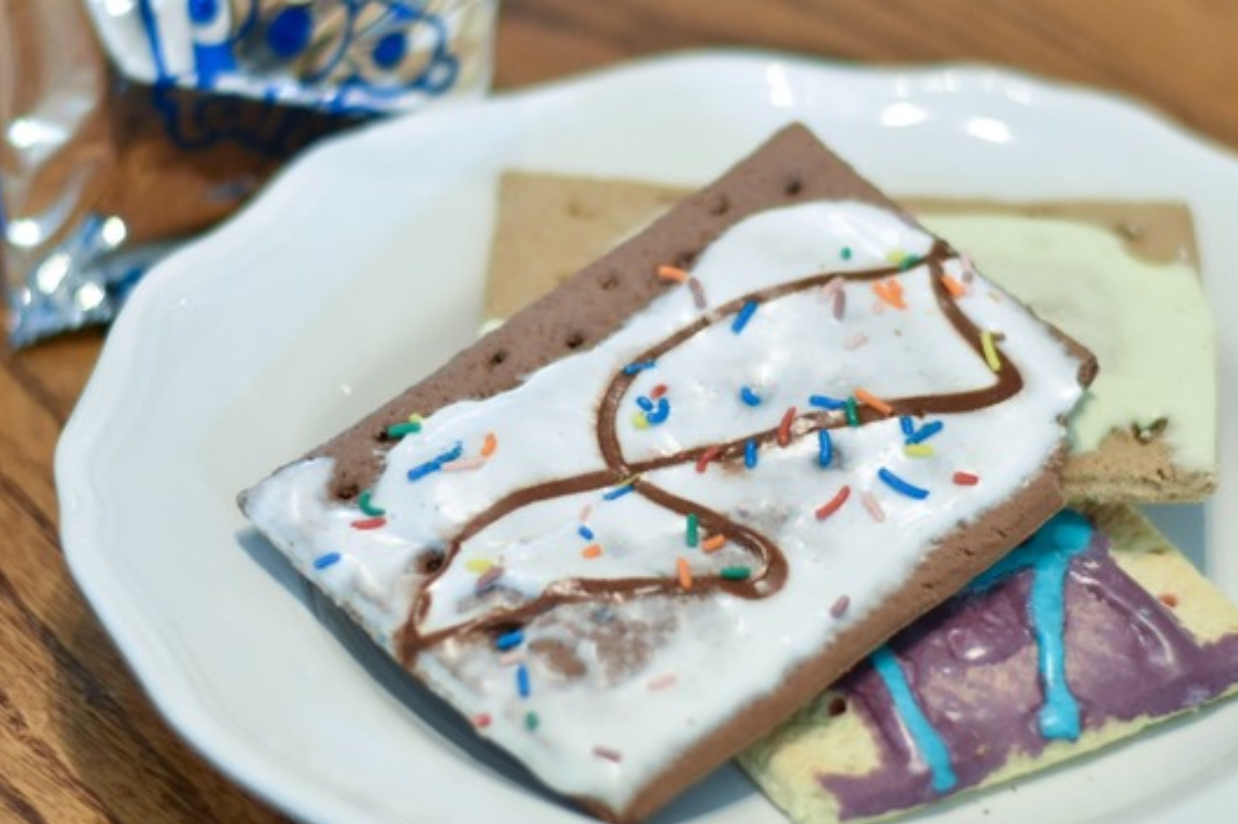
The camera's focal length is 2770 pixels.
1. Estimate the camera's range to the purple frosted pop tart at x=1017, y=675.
40.3 centimetres.
